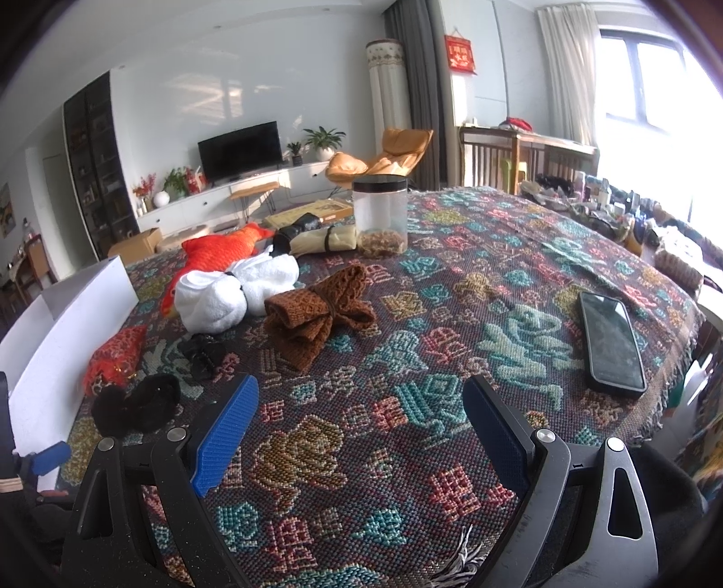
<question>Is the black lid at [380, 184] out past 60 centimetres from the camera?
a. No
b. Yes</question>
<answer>a. No</answer>
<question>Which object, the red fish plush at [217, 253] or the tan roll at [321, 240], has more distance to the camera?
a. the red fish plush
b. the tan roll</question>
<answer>b. the tan roll</answer>
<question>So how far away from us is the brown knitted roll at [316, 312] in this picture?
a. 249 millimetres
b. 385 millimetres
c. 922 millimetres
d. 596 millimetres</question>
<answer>a. 249 millimetres</answer>
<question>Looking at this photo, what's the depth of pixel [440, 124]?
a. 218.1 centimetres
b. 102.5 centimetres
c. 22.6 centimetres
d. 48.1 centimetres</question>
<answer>a. 218.1 centimetres</answer>
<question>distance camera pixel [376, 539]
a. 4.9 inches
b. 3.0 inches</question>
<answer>a. 4.9 inches</answer>
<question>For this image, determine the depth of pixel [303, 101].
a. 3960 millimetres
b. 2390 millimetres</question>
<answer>b. 2390 millimetres</answer>
